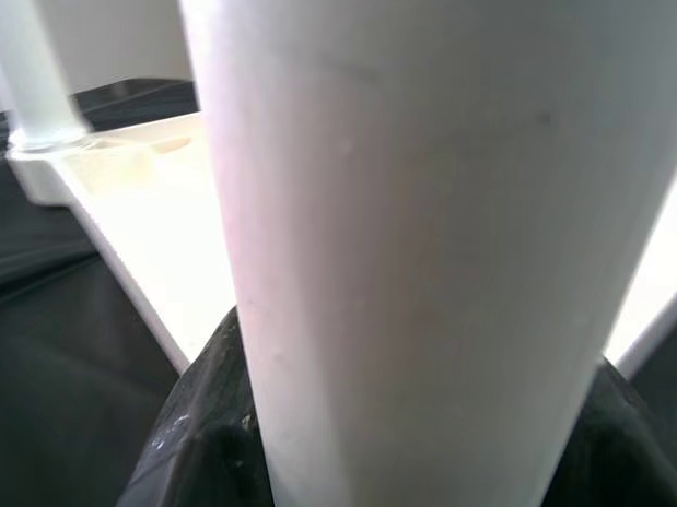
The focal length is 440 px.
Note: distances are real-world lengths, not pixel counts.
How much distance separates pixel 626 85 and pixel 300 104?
0.108 ft

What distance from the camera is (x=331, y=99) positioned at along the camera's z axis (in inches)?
1.80

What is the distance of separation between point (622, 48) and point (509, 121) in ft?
0.040

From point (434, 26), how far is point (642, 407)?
5.8 cm

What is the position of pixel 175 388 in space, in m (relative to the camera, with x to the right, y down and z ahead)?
(-0.024, 0.020, 0.064)

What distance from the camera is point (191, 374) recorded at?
65mm

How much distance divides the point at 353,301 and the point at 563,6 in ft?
0.123

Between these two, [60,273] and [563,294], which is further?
[60,273]

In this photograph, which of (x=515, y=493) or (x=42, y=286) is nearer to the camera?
(x=515, y=493)

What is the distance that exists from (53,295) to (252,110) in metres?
0.225

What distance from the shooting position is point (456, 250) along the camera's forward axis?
5.0 cm

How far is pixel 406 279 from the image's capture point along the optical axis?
0.172 ft

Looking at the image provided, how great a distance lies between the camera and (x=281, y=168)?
0.052 m

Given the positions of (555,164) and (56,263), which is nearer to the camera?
(555,164)

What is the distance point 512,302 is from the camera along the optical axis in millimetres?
53

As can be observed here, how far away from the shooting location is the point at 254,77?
4.9cm

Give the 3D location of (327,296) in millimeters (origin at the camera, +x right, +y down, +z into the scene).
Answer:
(-1, 5, 56)

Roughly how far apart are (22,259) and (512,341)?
274 millimetres

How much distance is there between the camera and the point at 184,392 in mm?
63

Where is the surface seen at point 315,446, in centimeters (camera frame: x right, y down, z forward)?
(-0.3, 2.5, 5.8)

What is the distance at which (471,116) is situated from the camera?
0.043 meters
